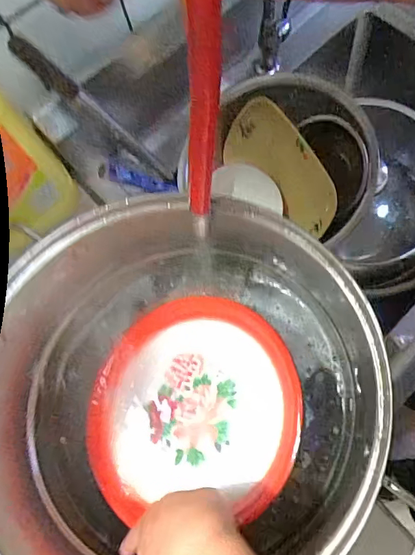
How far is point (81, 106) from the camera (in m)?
0.561
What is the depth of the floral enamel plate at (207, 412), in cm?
47.2
